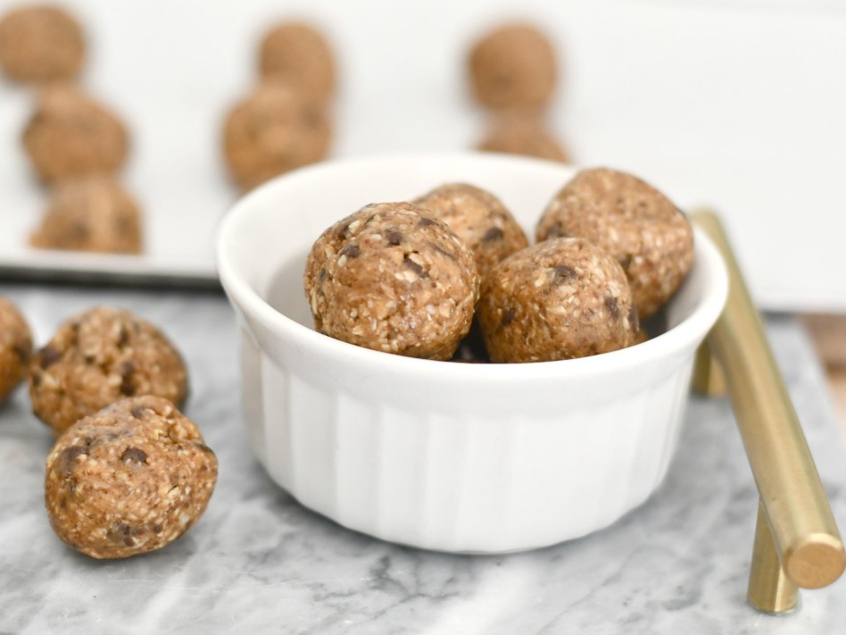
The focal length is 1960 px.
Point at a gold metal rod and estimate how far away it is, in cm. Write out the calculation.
Position in the image: (773, 436)
Edges: (701, 211), (821, 587)
Size in pixels = √((821 - 701)² + (587 - 211)²) = 395 px
Real size ≈ 7.6 cm
Distance = focal length × real size / size in pixels = 1960 × 7.6 / 395 = 37.7 cm
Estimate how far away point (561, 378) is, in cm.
36.6
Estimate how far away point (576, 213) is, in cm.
40.8
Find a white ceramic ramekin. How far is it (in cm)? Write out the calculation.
Position in the image: (444, 411)
Edges: (222, 282), (663, 472)
Size in pixels = √((663 - 222)² + (472 - 282)²) = 480 px
Real size ≈ 9.5 cm
Distance = focal length × real size / size in pixels = 1960 × 9.5 / 480 = 38.8 cm
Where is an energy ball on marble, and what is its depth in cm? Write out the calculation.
Position in the image: (128, 480)
Edges: (52, 525), (200, 437)
Size in pixels = √((200 - 52)² + (525 - 437)²) = 172 px
Real size ≈ 3.3 cm
Distance = focal length × real size / size in pixels = 1960 × 3.3 / 172 = 37.6 cm
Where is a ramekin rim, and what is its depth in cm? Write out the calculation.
Position in the image: (465, 371)
Edges: (221, 276), (700, 336)
Size in pixels = √((700 - 221)² + (336 - 276)²) = 483 px
Real size ≈ 9.3 cm
Distance = focal length × real size / size in pixels = 1960 × 9.3 / 483 = 37.7 cm
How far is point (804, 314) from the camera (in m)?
0.501
